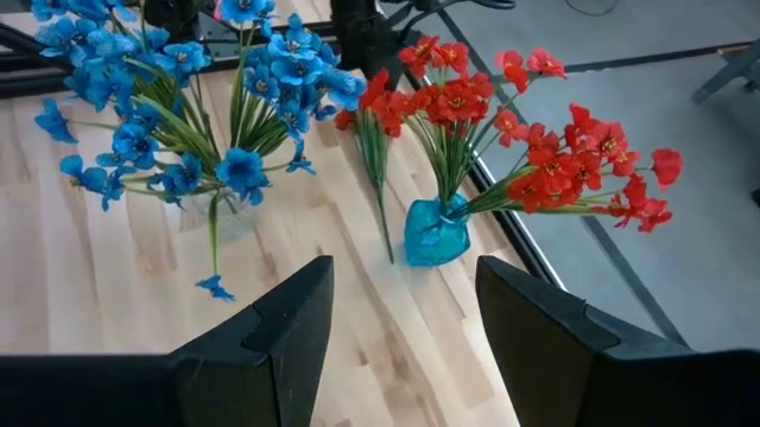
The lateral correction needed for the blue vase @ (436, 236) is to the right.
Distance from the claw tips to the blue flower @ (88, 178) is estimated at ten inches.
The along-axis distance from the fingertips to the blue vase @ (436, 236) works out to thirteen inches.
